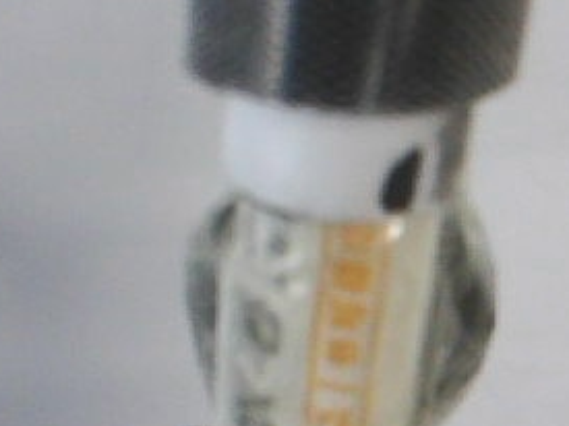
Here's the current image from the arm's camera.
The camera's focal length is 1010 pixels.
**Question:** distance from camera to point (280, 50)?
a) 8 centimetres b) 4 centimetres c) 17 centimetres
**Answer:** a)

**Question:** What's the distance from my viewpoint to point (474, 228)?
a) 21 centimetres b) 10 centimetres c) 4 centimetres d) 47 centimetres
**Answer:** a)

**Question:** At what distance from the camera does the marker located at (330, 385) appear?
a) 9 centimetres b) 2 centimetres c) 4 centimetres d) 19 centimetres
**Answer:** a)

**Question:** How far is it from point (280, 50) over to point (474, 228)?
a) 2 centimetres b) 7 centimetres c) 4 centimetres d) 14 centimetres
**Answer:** d)

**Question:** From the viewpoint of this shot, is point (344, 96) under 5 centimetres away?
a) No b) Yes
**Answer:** a)

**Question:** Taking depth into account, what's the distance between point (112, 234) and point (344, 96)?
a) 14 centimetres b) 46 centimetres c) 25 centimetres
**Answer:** a)

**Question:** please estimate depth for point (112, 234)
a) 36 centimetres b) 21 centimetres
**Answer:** b)

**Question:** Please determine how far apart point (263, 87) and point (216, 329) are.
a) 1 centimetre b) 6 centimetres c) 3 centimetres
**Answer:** c)

